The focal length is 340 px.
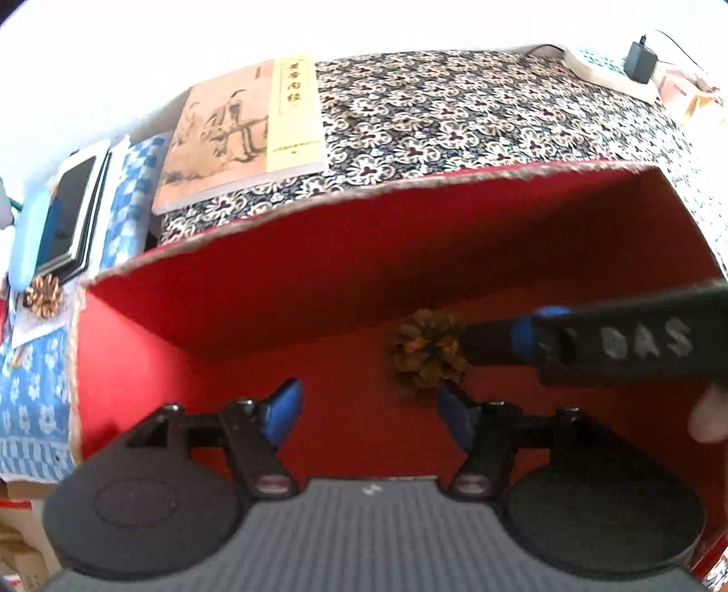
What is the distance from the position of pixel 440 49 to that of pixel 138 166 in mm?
442

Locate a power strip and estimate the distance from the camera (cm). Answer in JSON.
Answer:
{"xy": [604, 69], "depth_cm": 32.8}

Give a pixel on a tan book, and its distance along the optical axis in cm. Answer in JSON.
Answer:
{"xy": [246, 131], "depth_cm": 29.3}

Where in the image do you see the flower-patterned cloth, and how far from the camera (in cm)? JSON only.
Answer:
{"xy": [478, 117], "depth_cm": 31.1}

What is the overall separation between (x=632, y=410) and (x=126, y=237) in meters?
0.467

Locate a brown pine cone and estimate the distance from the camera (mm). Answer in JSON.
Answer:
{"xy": [428, 354], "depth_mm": 191}

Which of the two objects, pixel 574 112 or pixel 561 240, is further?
pixel 574 112

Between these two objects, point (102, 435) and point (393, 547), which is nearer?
point (393, 547)

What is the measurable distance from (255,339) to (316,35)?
1.331ft

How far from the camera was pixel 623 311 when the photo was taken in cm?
5.8

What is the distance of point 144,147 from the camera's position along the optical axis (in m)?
0.336

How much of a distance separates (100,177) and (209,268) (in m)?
0.374

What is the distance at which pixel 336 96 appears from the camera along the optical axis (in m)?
0.327

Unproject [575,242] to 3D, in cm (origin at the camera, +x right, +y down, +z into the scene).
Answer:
(12.0, -3.6, 17.5)

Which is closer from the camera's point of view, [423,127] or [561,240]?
[561,240]

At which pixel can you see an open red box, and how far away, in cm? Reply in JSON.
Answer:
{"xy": [318, 283], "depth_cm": 15.6}

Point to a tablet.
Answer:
[67,214]

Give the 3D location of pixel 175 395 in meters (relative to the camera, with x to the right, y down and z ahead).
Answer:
(-0.115, 0.054, 0.166)

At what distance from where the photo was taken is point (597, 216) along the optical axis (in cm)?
15.2

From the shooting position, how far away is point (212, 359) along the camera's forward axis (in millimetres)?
202

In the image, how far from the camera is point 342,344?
0.212 meters

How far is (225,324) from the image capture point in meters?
0.166

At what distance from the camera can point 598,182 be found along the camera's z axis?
0.127 m
